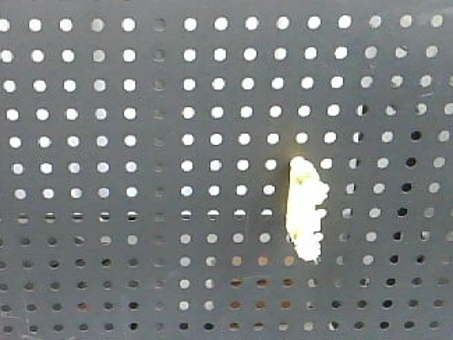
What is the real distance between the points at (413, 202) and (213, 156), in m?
0.123
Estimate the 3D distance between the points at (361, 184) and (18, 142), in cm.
19.6
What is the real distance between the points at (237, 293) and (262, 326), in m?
0.029
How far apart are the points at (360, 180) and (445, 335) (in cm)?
12.8
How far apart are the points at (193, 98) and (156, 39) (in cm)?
3.7
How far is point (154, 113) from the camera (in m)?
0.372
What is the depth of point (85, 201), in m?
0.395
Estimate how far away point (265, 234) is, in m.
0.406
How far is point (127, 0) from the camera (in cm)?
34.6
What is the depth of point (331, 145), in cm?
38.3
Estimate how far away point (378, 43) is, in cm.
36.0
